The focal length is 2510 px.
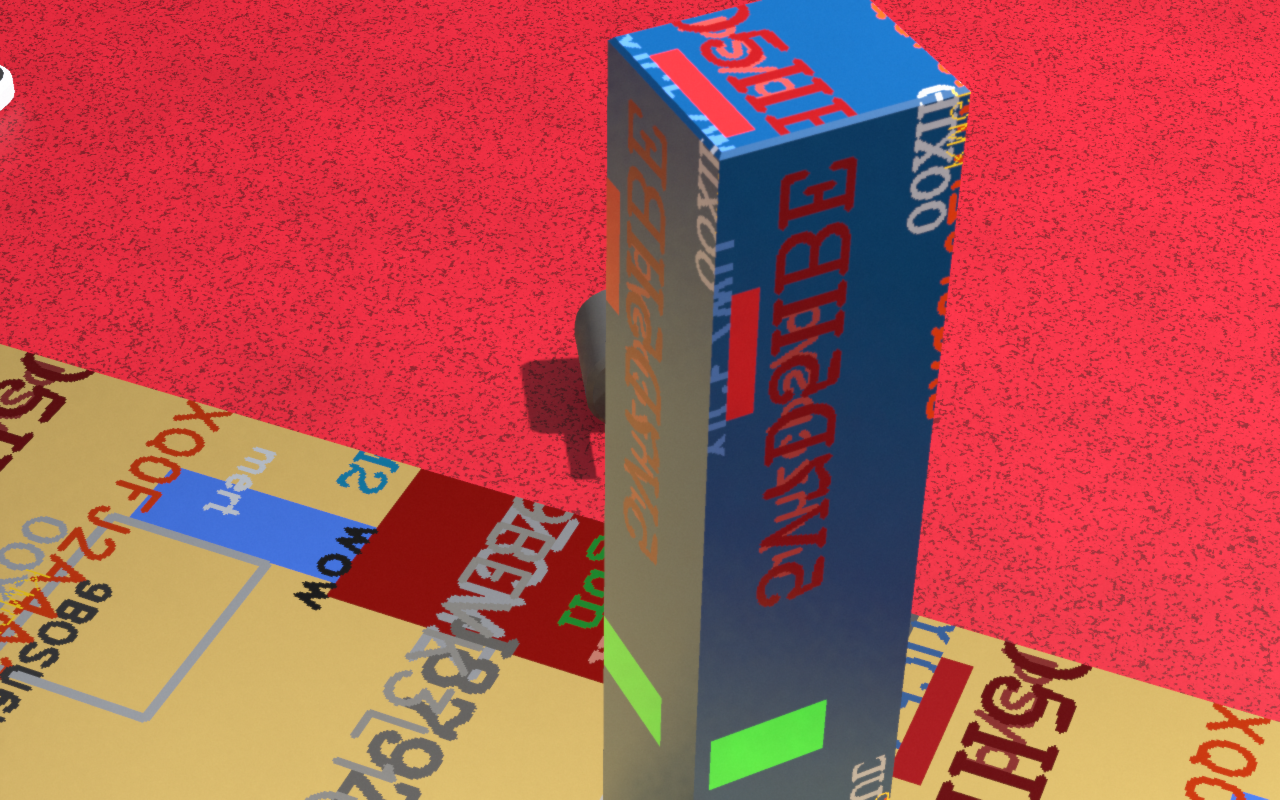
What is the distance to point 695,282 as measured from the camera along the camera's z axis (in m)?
0.38

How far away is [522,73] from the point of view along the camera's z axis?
0.75 meters

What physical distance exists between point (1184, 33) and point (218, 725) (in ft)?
1.28

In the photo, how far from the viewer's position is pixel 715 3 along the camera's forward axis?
0.78m

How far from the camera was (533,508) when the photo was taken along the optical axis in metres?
0.60

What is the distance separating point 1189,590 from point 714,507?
0.22 meters

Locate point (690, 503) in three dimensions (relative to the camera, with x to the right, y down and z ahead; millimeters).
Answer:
(8, 17, 402)

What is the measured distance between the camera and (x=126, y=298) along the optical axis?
2.175 ft

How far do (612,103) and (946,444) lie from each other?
256 mm

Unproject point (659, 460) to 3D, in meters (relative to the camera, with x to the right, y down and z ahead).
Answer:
(0.003, 0.010, 0.409)

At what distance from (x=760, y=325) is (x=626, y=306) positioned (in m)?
0.03

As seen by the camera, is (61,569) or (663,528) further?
(61,569)

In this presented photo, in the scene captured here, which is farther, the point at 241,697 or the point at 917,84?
the point at 241,697

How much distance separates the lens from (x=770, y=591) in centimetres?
41.7

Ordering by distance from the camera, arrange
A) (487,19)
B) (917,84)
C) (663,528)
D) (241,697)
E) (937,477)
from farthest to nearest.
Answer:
1. (487,19)
2. (937,477)
3. (241,697)
4. (663,528)
5. (917,84)

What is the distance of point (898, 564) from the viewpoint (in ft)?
1.41

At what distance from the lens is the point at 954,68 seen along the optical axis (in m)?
0.76

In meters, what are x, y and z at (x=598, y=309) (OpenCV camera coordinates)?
(-0.010, -0.022, 0.624)

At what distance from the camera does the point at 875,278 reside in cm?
38.4

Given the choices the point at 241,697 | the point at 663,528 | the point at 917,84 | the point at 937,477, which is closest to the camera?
the point at 917,84

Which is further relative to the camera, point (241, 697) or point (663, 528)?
point (241, 697)

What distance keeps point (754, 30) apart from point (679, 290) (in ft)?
0.14

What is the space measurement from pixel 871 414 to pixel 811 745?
75 millimetres
